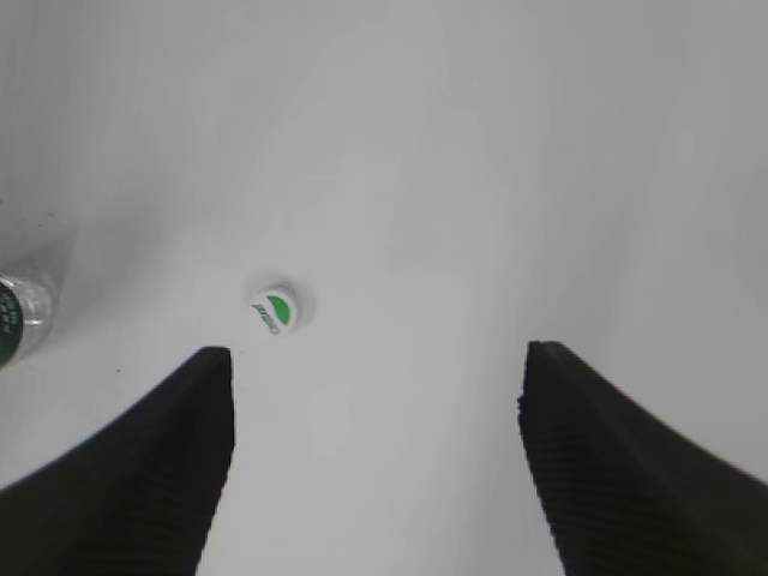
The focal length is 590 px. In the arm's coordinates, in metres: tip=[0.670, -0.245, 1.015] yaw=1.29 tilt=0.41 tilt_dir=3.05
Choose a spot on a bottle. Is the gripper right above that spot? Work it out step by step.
Bottle: pixel (28, 293)
Where the gripper would land: (406, 297)
Error right in the picture ~ -0.229 m
Error up in the picture ~ 0.004 m
Picture right, in the arm's axes = (cos(yaw), sin(yaw)) = (cos(1.29), sin(1.29)) = (0.277, 0.961)
Picture up, in the arm's axes = (-sin(yaw), cos(yaw)) = (-0.961, 0.277)
Move = error right * picture right + error up * picture up = -0.229 * (0.277, 0.961) + 0.004 * (-0.961, 0.277) = (-0.067, -0.219) m
Goal = tip + move = (0.670, -0.245) + (-0.067, -0.219) = (0.603, -0.464) m
Distance to move = sqrt((-0.067)**2 + (-0.219)**2) = 0.229 m
Lined up (within 0.02 m)? 0.229 >= 0.02, so no
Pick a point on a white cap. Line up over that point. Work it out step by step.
White cap: pixel (276, 305)
Where the gripper would land: (406, 297)
Error right in the picture ~ -0.080 m
Error up in the picture ~ -0.005 m
Picture right, in the arm's axes = (cos(yaw), sin(yaw)) = (cos(1.29), sin(1.29)) = (0.277, 0.961)
Picture up, in the arm's axes = (-sin(yaw), cos(yaw)) = (-0.961, 0.277)
Move = error right * picture right + error up * picture up = -0.080 * (0.277, 0.961) + (-0.005) * (-0.961, 0.277) = (-0.017, -0.078) m
Goal = tip + move = (0.670, -0.245) + (-0.017, -0.078) = (0.653, -0.323) m
Distance to move = sqrt((-0.017)**2 + (-0.078)**2) = 0.080 m
Lined up before moving (within 0.02 m)? 0.080 >= 0.02, so no
